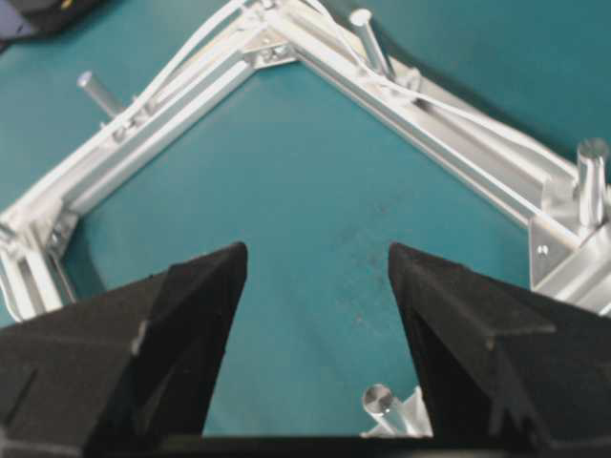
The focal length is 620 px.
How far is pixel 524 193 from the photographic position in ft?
1.012

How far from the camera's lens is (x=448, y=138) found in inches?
13.58

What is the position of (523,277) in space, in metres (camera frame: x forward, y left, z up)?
(0.317, -0.113, -0.020)

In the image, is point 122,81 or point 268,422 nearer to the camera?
point 268,422

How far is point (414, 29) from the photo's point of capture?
44.6 centimetres

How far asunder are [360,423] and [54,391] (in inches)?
10.13

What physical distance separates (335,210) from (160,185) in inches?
6.03

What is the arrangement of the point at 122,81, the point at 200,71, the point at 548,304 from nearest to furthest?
the point at 548,304 → the point at 200,71 → the point at 122,81

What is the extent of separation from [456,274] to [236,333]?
0.875 ft

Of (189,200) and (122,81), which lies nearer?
(189,200)

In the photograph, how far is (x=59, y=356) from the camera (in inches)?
3.10

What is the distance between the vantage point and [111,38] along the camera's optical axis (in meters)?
0.615

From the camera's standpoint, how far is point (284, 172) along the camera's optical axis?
1.391ft

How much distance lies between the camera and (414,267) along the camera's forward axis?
5.11 inches

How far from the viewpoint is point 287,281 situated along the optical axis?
0.375 metres

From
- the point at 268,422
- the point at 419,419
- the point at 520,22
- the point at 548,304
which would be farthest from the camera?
the point at 520,22

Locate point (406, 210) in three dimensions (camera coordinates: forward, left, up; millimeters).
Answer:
(367, -62, 16)

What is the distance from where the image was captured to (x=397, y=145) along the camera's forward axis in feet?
1.299

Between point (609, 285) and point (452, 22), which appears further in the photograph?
point (452, 22)

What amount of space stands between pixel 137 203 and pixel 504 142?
0.892ft

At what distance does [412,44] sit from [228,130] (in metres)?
0.149

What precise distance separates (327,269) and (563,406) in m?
0.297

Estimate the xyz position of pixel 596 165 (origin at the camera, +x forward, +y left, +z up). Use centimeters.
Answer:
(25.0, -11.9, 2.9)
